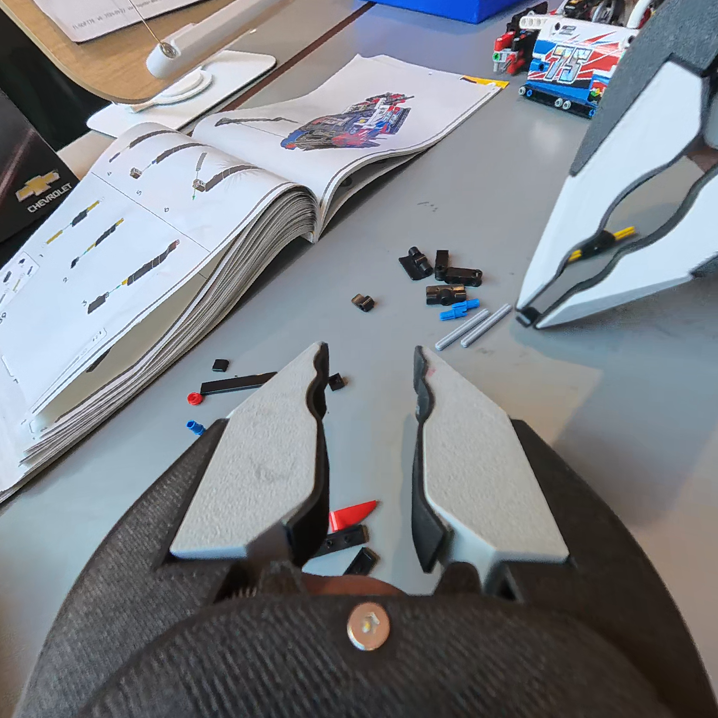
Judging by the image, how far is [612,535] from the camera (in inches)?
2.44

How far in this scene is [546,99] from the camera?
0.317m

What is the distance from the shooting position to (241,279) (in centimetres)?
24.1

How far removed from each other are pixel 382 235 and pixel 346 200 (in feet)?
0.191

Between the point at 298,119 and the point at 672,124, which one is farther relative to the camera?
the point at 298,119

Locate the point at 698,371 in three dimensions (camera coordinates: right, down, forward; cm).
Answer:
(16.8, 0.7, 16.7)

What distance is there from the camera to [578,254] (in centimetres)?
21.9

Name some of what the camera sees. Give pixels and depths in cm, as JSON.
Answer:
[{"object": "black plate", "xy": [235, 383], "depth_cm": 21.2}, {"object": "grey table", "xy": [634, 460], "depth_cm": 15.1}, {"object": "open instruction booklet", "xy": [158, 243], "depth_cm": 24.9}, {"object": "blue pin", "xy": [457, 310], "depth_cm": 21.0}, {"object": "red wedge", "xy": [353, 512], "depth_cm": 15.8}]

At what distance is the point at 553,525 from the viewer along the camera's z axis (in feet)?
0.210

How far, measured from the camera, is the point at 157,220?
25.7 centimetres

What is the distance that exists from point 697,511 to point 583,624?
13.8cm

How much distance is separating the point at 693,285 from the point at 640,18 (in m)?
0.213

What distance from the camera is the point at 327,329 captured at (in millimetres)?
227

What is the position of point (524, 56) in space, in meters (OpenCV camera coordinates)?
(0.161, -0.292, 0.355)

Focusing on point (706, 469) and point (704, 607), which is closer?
point (704, 607)

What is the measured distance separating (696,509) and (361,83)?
1.571ft

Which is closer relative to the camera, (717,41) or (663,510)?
(717,41)

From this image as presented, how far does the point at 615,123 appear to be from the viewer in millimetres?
136
